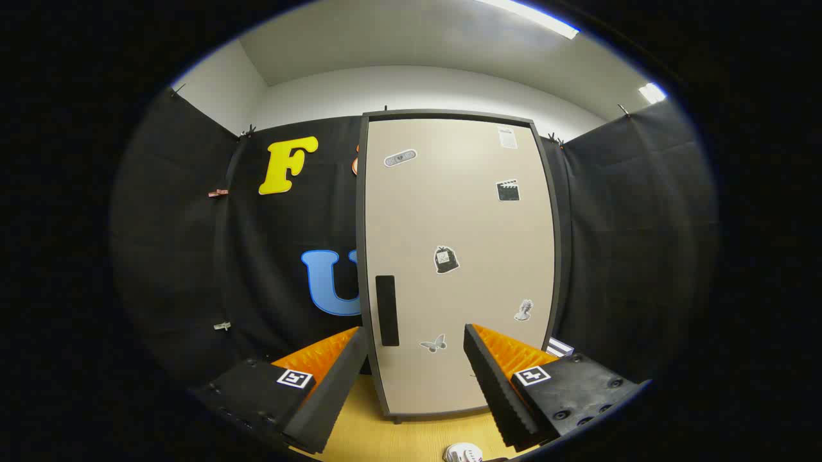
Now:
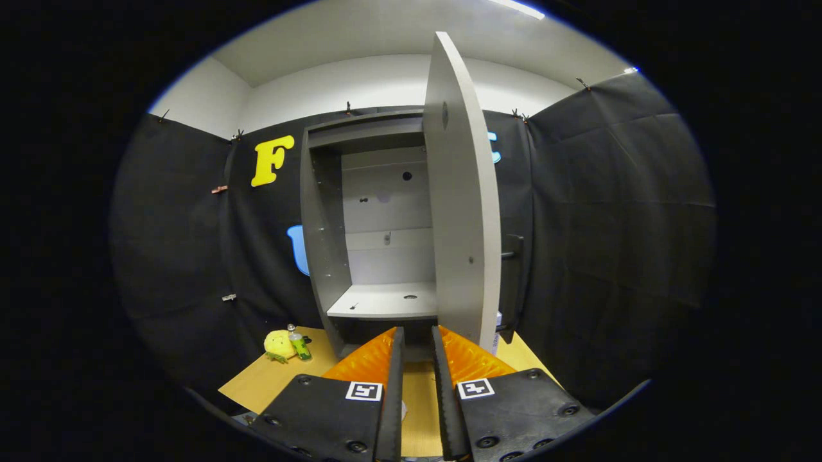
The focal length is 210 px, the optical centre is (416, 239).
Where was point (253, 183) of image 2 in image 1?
[261, 191]
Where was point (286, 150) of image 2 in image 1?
[307, 154]
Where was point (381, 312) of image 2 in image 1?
hidden
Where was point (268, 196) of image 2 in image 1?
[279, 208]
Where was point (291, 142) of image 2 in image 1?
[314, 144]
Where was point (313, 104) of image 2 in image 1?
[340, 108]
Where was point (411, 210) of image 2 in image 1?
hidden
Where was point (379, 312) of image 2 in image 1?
hidden
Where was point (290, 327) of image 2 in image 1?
hidden
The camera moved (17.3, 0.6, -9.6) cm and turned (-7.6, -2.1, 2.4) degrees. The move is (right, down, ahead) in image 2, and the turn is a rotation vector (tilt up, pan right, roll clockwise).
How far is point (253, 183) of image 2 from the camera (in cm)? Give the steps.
Match in image 1: (261, 191)
Lens distortion: too large to triangulate
Estimated depth ≈ 78.7 cm
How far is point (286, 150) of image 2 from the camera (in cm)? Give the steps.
Match in image 1: (307, 154)
Lens distortion: too large to triangulate
Estimated depth ≈ 79.0 cm
